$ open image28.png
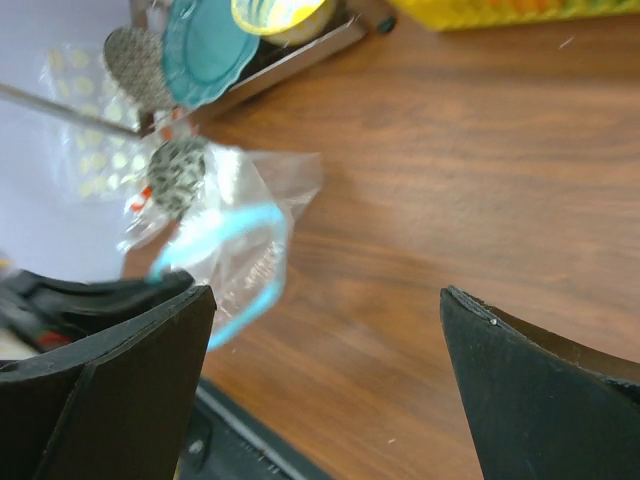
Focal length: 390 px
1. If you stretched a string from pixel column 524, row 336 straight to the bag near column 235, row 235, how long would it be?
About 235 mm.
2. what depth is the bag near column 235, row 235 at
About 296 mm.
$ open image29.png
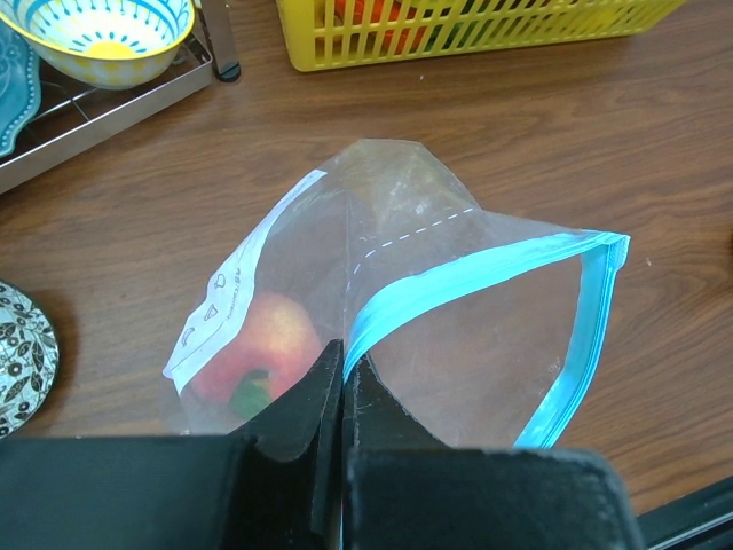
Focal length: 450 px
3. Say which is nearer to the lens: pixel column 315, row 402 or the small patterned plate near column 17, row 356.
Pixel column 315, row 402.
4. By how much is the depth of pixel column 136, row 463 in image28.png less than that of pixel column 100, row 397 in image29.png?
237 mm.
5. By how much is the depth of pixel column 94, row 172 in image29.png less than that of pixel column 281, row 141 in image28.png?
135 mm.
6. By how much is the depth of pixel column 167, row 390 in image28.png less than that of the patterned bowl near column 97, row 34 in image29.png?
228 mm.
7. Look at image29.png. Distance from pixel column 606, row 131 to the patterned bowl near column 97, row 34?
About 463 mm.
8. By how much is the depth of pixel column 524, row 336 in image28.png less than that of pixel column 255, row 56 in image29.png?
307 mm.
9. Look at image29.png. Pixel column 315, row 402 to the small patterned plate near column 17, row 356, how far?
About 333 mm.
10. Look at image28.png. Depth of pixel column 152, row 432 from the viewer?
About 99 mm.
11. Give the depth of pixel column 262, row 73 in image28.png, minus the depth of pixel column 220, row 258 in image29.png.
84 mm.
